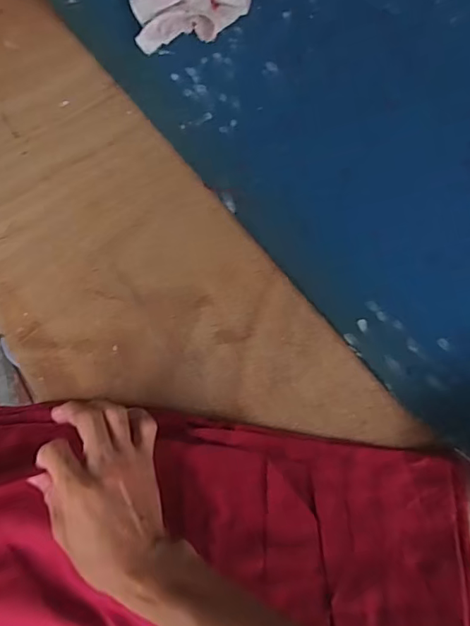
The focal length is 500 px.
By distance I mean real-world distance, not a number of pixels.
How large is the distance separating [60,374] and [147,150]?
10.86 inches

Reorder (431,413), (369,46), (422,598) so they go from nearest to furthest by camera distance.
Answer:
(422,598) < (431,413) < (369,46)

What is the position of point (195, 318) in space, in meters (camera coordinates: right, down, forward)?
(-0.041, 0.004, 0.504)

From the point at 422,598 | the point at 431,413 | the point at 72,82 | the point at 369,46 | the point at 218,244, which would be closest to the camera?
the point at 422,598

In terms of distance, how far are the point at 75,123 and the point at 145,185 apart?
0.407 ft

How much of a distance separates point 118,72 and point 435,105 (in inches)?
15.85

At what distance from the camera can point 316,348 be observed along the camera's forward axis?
512 millimetres

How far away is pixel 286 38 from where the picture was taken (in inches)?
25.63

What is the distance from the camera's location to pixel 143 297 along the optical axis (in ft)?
1.65

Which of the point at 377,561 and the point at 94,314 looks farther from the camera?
the point at 94,314

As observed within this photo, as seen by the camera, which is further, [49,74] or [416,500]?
[49,74]

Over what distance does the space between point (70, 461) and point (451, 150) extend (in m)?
0.54

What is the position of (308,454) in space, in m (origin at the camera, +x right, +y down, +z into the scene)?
(0.064, 0.123, 0.466)

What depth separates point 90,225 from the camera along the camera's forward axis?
0.52 metres

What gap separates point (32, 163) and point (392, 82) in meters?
0.46

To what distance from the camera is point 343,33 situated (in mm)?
662

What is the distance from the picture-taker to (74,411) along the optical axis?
0.40 m

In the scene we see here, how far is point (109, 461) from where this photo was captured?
37.8cm

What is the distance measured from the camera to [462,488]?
0.48 meters

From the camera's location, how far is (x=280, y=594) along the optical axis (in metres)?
0.43

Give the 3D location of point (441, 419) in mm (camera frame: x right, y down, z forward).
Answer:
(186, 94, 482)

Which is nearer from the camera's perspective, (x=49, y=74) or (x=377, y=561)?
(x=377, y=561)

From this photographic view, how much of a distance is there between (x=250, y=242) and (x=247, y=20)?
34.3 centimetres
